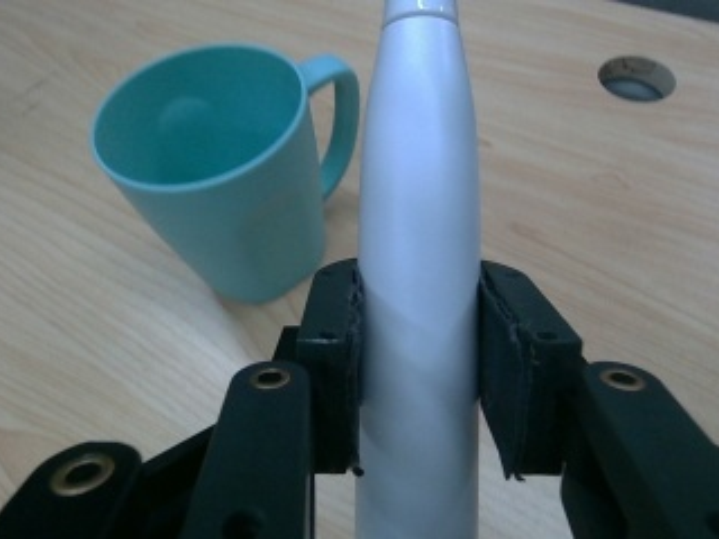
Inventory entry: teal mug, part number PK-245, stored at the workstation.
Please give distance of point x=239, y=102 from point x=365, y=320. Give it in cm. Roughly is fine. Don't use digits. Eighteen centimetres
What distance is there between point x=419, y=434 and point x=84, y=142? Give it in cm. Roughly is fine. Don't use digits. Thirty-four centimetres
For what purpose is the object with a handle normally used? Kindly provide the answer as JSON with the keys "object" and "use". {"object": "mug", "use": "holding beverages for drinking"}
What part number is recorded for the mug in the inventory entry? The recorded part number is PK-245.
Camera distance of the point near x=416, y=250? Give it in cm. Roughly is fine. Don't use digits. Nine centimetres
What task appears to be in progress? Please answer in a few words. Grasping a pale cylindrical object.
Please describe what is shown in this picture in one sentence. A black gripper holds a smooth, whitish cylindrical object with a tapered top above a light wood-grain surface, on which an empty teal mug stands.
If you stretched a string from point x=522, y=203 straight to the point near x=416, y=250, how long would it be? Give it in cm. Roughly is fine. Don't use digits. Twenty-one centimetres
